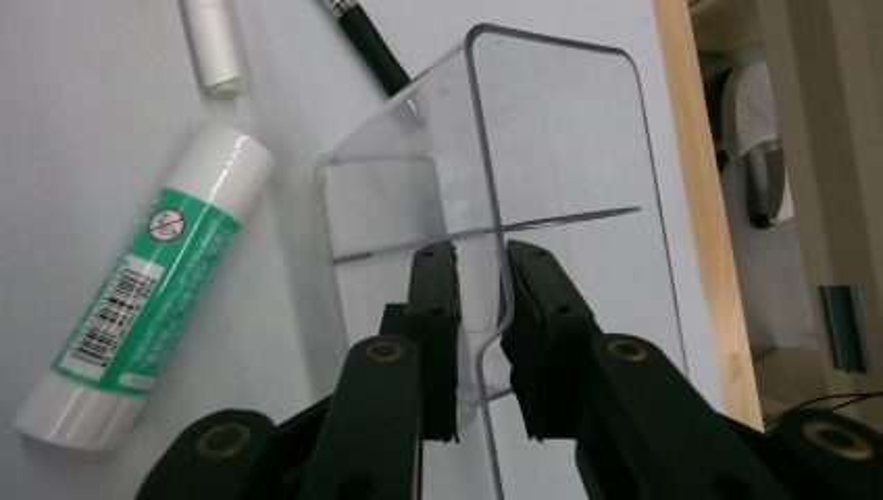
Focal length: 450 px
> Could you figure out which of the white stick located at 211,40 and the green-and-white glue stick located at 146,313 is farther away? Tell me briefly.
The white stick, by depth.
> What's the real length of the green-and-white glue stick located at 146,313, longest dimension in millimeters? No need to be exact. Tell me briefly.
Roughly 95 mm at its longest.
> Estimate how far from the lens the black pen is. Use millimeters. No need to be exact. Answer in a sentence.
The camera is 188 mm from the black pen.
